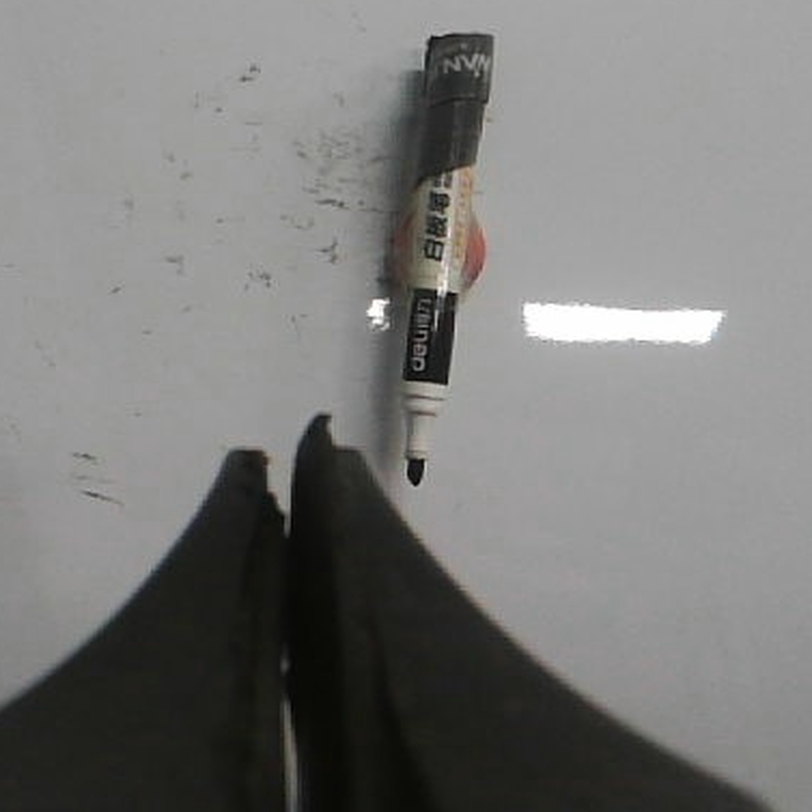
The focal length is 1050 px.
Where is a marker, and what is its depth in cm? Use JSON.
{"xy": [438, 244], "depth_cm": 31.9}
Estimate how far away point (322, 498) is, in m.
0.111
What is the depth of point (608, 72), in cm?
35.2
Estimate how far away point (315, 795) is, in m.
0.086
